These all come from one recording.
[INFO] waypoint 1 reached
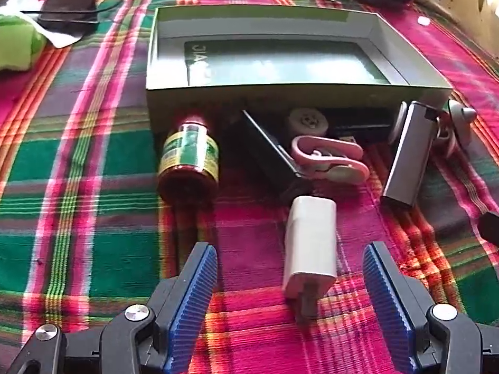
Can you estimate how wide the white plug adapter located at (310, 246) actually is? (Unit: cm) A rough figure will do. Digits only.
2

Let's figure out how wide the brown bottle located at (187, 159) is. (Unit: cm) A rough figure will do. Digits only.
3

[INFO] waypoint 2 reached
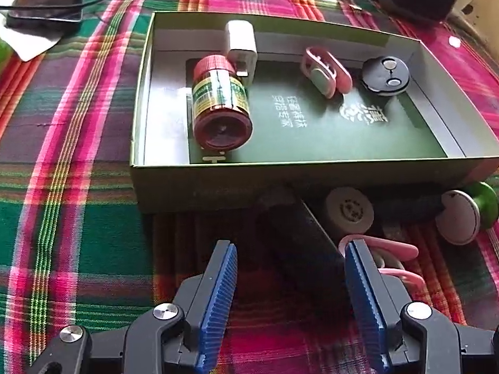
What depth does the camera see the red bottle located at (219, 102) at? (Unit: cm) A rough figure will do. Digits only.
16

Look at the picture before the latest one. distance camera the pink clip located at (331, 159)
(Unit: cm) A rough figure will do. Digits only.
19

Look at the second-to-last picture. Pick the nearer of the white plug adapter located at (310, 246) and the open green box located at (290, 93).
white plug adapter

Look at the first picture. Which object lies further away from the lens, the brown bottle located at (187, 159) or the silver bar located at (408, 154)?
silver bar

